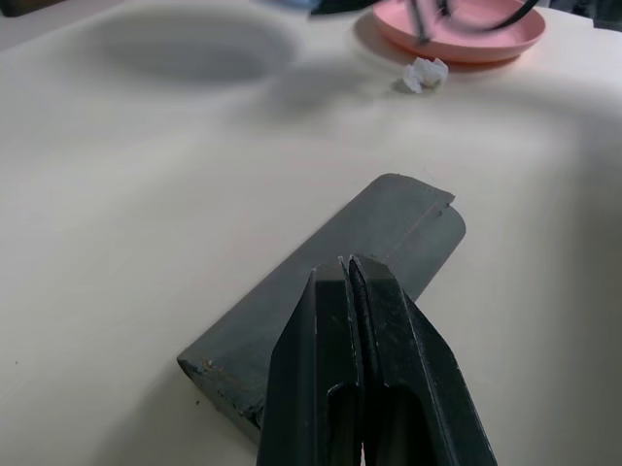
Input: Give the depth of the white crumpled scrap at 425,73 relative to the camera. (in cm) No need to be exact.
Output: 34 cm.
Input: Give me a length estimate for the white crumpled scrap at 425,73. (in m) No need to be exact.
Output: 0.04 m.
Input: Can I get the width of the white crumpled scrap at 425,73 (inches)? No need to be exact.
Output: 1 in.
